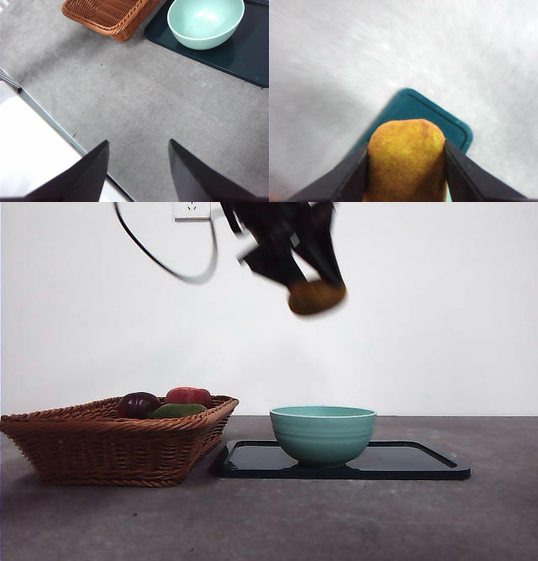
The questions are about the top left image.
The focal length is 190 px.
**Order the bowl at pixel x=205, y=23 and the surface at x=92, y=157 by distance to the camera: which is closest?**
surface at x=92, y=157

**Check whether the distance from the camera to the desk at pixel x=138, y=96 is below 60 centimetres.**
Yes

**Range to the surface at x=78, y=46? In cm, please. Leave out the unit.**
45.4

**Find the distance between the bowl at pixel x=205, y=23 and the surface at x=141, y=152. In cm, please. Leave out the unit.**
27.2

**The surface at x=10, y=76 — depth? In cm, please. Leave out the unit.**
48.2

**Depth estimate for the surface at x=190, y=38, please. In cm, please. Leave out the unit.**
30.9

